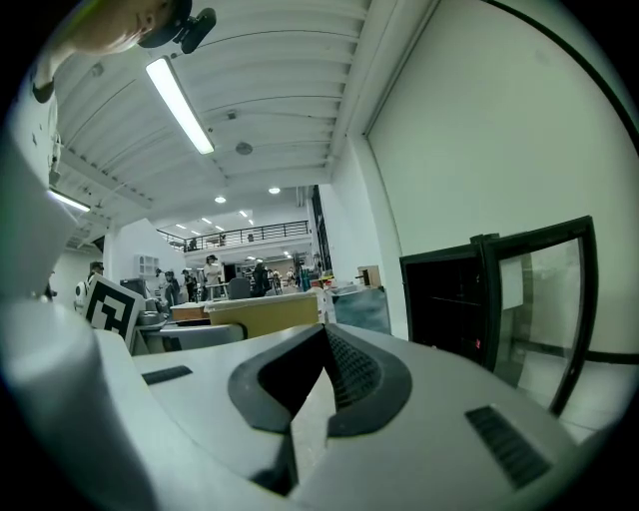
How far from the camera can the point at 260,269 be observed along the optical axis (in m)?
3.427

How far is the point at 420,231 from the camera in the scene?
1.095 meters

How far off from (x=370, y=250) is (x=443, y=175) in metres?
0.977

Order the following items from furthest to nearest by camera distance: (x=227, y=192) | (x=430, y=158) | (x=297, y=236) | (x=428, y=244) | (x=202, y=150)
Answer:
(x=297, y=236) > (x=227, y=192) > (x=202, y=150) > (x=428, y=244) > (x=430, y=158)

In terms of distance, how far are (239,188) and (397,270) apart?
2.750 metres

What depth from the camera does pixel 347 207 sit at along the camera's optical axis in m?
2.051

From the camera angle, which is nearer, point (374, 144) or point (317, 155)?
point (374, 144)

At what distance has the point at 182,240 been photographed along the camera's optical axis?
12.603 feet

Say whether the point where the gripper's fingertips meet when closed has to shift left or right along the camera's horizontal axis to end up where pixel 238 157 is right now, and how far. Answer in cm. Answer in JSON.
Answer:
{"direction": "left", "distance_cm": 128.1}

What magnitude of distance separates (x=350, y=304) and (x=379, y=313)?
306 millimetres

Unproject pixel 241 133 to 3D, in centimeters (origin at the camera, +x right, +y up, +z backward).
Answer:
(-104.8, 150.9, -151.3)

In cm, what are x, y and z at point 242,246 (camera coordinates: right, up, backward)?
(-240.1, 13.2, -419.4)

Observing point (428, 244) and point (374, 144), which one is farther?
point (374, 144)

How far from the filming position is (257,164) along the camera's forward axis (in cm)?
217.4

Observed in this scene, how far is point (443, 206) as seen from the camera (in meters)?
0.835

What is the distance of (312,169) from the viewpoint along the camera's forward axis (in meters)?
2.531

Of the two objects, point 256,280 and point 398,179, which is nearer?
point 398,179

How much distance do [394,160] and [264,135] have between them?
167.3cm

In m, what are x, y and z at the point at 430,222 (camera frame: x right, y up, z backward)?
(0.807, 0.212, -0.978)

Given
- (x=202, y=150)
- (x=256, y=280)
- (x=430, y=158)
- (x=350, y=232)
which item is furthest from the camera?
(x=256, y=280)

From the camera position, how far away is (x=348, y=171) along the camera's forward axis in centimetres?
179.8

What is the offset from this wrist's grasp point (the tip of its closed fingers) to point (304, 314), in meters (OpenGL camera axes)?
(-0.022, -0.046, -0.114)

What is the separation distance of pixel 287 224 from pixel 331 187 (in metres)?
2.173

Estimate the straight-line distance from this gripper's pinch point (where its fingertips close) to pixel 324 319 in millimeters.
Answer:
2350

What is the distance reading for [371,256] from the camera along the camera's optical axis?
1578 millimetres

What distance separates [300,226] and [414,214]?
366.8 centimetres

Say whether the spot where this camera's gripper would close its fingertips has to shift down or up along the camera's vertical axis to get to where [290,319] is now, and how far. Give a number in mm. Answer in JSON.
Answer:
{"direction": "down", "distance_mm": 50}
